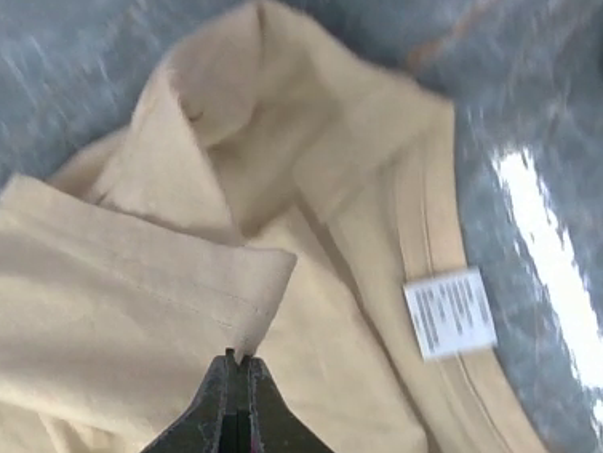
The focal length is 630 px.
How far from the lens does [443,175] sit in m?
0.251

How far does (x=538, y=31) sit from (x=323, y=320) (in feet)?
0.447

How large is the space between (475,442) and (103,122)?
214 mm

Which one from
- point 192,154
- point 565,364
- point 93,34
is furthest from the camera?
point 93,34

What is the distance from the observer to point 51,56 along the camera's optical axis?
281 mm

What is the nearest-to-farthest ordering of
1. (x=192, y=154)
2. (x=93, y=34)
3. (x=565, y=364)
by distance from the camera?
(x=192, y=154), (x=565, y=364), (x=93, y=34)

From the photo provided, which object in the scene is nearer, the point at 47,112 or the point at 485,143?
the point at 485,143

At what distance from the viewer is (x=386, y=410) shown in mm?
268

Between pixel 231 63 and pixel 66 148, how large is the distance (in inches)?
3.84

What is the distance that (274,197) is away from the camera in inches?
10.22

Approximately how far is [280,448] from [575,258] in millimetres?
193

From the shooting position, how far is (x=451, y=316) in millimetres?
250

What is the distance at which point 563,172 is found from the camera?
243 mm

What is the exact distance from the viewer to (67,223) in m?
0.243

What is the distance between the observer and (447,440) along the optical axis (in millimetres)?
265

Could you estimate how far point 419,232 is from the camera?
0.256 m

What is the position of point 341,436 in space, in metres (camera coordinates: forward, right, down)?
(0.271, 0.018, 0.092)

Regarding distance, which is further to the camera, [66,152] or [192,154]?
[66,152]

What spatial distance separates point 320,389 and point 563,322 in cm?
10.2

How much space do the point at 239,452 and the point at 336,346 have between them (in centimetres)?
17.9

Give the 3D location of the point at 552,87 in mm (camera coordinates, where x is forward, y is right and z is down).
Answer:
(239, 90, -50)

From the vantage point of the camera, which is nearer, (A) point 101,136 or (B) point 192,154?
(B) point 192,154

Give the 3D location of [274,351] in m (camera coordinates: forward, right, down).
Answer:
(0.273, -0.012, 0.055)
